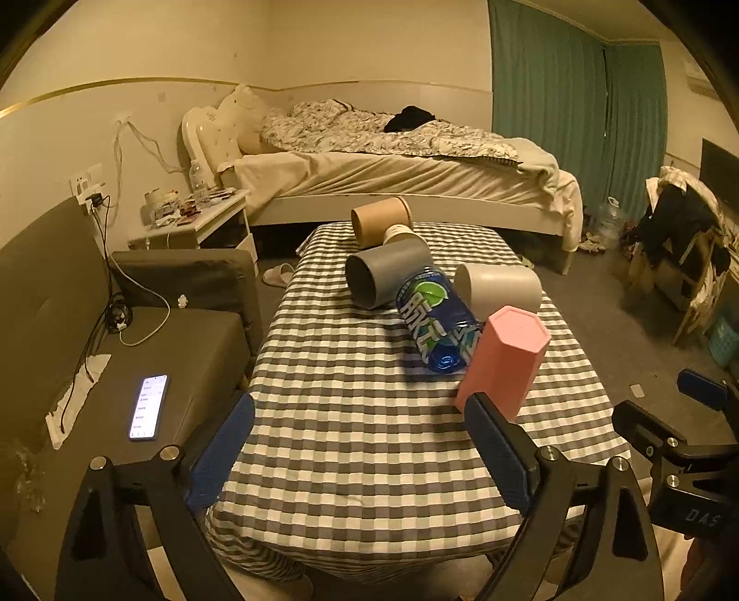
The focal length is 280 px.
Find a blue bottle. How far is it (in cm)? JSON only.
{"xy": [445, 330], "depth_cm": 24.0}
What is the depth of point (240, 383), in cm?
76.7
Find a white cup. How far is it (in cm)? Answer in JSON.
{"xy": [486, 289], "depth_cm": 28.9}
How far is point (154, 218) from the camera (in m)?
0.841
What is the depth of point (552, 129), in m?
1.966
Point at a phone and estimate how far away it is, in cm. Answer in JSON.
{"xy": [144, 422], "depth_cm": 41.6}
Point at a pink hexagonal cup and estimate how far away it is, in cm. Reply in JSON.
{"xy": [514, 341], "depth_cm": 17.7}
